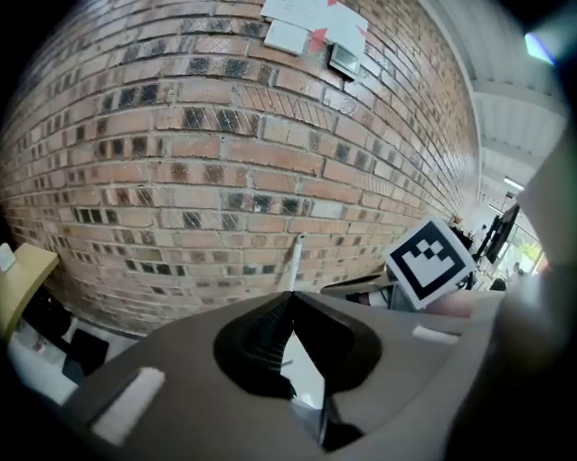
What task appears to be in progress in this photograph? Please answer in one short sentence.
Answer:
No specific task can be clearly identified, as the gripper is simply facing a brick wall.
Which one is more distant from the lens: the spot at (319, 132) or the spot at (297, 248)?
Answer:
the spot at (297, 248)
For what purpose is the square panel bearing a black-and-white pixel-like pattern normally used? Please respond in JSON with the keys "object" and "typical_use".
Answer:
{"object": "square fiducial marker", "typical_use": "allowing a camera system to detect and track position and orientation"}
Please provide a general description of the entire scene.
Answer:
The photograph is a wide-angle, distorted view of an indoor space dominated by a brick wall, with papers and a small device mounted near the top. A grey surface with dark gripper parts occupies the foreground, and a square black-and-white patterned marker stands to the right. A yellowish surface is visible at the left edge, while a pale ceiling and a brighter area of the room appear at the far right.
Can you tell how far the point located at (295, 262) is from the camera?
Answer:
445 millimetres
